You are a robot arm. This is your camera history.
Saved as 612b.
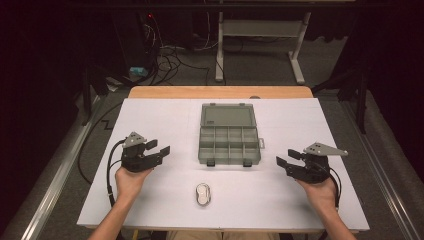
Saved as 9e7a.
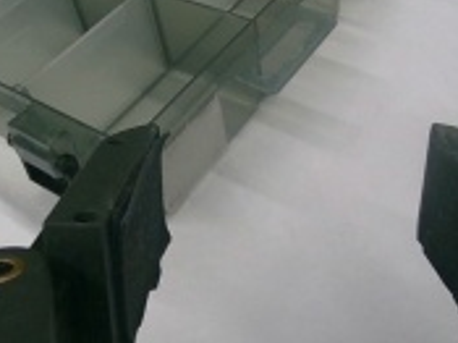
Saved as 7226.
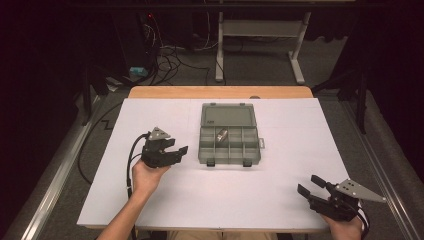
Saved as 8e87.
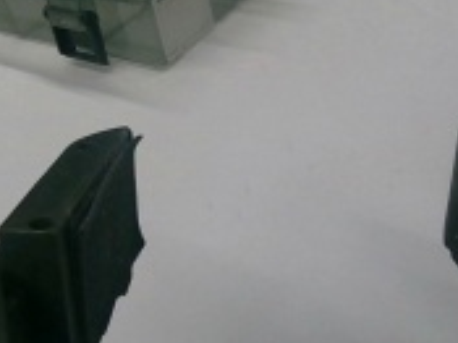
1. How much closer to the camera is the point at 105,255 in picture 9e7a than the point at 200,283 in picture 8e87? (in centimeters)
9 cm
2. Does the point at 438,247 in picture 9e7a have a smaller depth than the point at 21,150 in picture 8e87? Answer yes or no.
yes
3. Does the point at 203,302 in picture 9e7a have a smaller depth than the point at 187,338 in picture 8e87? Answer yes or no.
no
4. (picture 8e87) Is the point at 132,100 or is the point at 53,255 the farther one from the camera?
the point at 132,100
